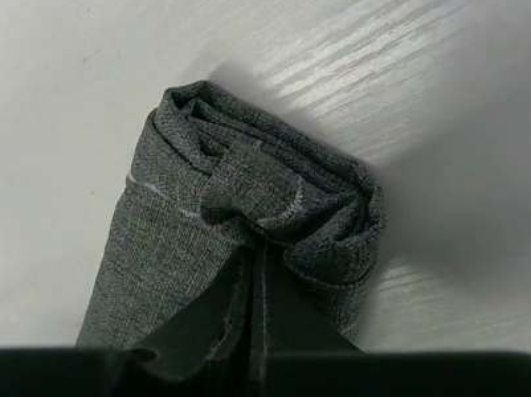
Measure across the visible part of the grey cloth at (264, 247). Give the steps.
Physical span ≈ 8.0 cm
Edges: (117, 205), (368, 277)
Span in the image = sqrt((368 - 117)^2 + (277 - 205)^2) = 261 px
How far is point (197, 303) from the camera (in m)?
0.100
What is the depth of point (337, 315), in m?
0.144
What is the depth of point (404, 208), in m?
0.135
